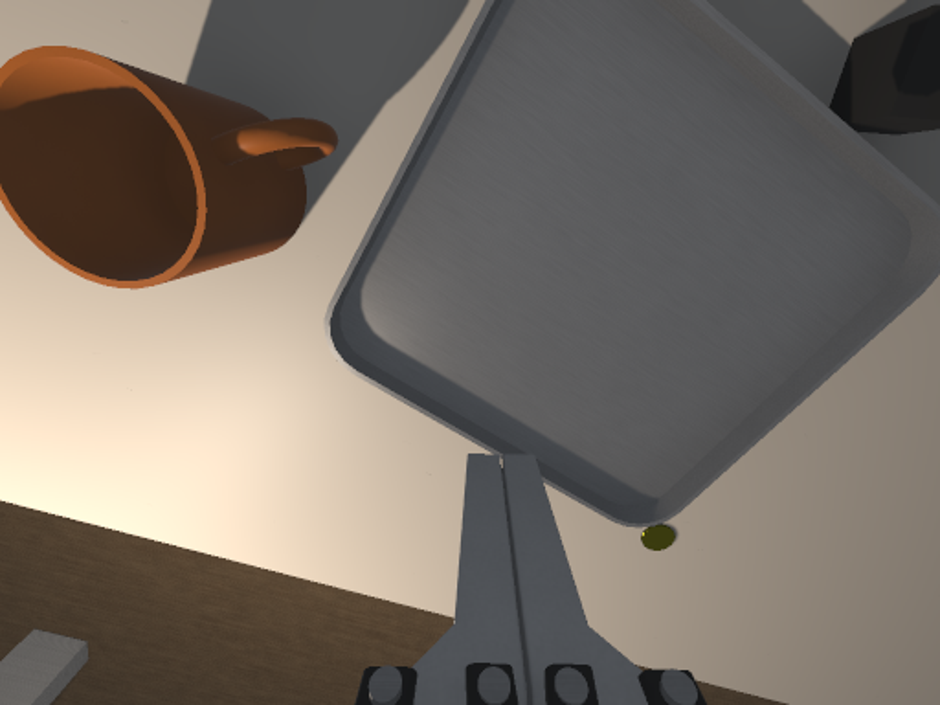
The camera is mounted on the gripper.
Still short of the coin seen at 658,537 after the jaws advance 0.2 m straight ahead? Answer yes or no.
No
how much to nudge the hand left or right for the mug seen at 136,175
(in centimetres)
I'd say 17.4 cm to the left.
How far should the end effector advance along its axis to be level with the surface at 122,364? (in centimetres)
About 15.5 cm along the axis.
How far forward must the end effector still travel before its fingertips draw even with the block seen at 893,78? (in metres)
The block seen at 893,78 is 0.103 m ahead.
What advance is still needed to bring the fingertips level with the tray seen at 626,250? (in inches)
It's 5.4 in.
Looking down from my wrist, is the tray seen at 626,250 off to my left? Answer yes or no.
No
